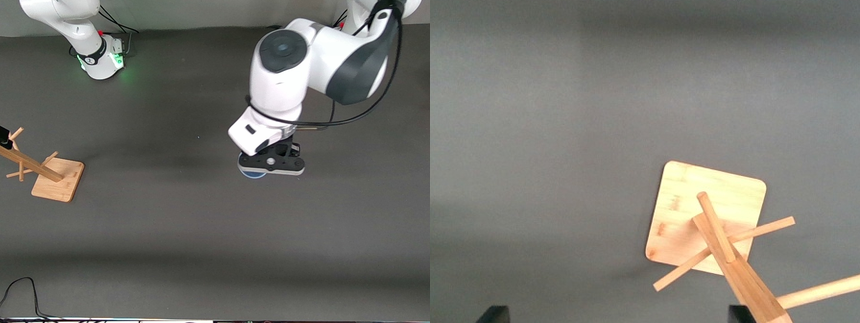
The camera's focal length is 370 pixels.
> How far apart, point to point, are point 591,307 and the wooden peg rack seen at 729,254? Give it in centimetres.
The distance is about 33.1 cm.
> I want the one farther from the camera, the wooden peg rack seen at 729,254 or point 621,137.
I think point 621,137.
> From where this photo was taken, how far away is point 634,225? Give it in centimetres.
It's 59.3 cm away.
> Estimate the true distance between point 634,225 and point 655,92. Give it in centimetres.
Approximately 21.2 cm.
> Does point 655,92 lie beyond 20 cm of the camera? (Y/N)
Y
